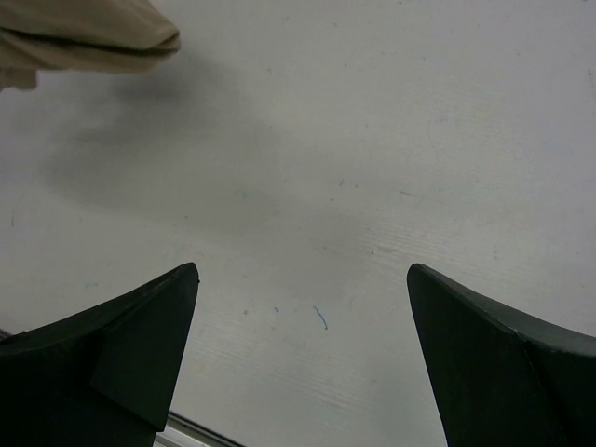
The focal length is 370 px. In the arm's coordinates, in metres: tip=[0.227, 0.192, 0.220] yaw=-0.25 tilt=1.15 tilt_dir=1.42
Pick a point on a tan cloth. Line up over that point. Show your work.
Tan cloth: at (113, 36)
Spot straight below the gripper: (351, 303)
Offset right in the picture ≈ -0.168 m
Offset up in the picture ≈ 0.203 m
Picture right, in the arm's axes = (cos(yaw), sin(yaw)) = (cos(-0.25), sin(-0.25)) = (0.969, -0.247)
Picture up, in the arm's axes = (-sin(yaw), cos(yaw)) = (0.247, 0.969)
Move = offset right × picture right + offset up × picture up = -0.168 × (0.969, -0.247) + 0.203 × (0.247, 0.969) = (-0.113, 0.238) m
New position = tip + move = (0.227, 0.192) + (-0.113, 0.238) = (0.114, 0.430) m
Length of the move = √((-0.113)² + 0.238²) = 0.263 m
Lined up to begin with (within 0.02 m)? 0.263 ≥ 0.02, so no
